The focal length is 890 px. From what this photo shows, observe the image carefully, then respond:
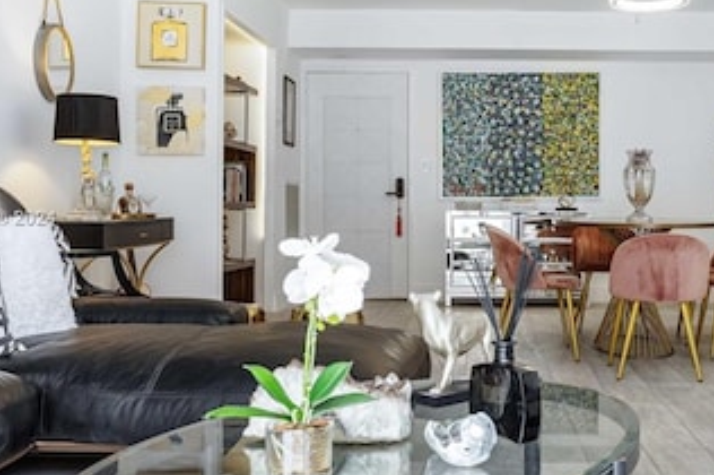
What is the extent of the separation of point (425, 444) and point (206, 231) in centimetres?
425

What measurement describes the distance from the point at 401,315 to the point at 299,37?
98.1 inches

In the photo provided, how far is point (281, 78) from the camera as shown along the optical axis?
24.3 feet

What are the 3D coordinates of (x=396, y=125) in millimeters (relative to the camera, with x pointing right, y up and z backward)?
(384, 1048, -8307)

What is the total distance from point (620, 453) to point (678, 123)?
6999 mm

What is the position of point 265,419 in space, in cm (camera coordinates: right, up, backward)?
(-15, -31, -155)

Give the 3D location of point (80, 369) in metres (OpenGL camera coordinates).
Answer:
(-0.77, -0.37, -2.67)

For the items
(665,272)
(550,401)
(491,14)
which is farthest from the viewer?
(491,14)

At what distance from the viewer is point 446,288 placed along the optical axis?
811cm

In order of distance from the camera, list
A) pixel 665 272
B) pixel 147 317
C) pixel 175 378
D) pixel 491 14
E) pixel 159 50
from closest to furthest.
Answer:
pixel 175 378 < pixel 147 317 < pixel 665 272 < pixel 159 50 < pixel 491 14

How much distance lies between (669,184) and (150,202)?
4.67 meters

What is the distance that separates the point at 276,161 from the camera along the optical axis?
23.9 feet

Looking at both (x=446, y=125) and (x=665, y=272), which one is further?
(x=446, y=125)

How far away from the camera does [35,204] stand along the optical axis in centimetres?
475

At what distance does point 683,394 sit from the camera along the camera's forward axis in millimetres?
3901

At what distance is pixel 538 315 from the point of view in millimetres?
7102

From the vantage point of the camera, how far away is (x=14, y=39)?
449 centimetres

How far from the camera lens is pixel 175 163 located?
5.68 meters

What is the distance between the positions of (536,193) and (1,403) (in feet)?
20.6

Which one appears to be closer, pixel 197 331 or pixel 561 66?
pixel 197 331

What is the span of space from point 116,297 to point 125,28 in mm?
2518

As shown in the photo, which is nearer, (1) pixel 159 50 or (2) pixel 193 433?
(2) pixel 193 433

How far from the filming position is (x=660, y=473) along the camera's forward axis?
2722mm
